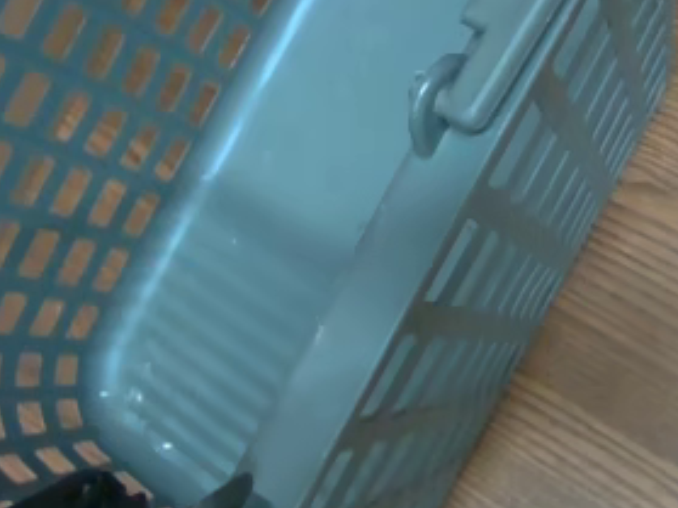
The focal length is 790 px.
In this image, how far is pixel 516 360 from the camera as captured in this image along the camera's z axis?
1.244ft

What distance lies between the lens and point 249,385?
46.9 cm

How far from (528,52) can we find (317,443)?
0.086 m

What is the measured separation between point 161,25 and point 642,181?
0.259 m

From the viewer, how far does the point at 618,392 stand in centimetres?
38.3

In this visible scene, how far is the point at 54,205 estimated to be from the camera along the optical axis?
0.440 m

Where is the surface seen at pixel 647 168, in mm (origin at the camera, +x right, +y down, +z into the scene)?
(161, -45, 391)

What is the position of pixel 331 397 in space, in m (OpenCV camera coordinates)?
(-0.001, 0.028, 0.159)

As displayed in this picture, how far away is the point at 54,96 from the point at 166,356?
0.551 feet

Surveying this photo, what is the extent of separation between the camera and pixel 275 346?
18.30 inches

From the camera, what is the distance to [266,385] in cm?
46.4

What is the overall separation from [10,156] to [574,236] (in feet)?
0.866

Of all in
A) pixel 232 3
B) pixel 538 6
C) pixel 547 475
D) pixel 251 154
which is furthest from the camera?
pixel 251 154

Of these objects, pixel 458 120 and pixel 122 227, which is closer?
pixel 458 120

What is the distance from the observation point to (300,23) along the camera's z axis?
0.487 m

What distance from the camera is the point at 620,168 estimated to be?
0.361 meters

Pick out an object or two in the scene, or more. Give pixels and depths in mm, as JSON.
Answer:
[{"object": "gray plastic basket", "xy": [219, 166], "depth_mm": 499}]

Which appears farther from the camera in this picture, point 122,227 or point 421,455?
point 122,227
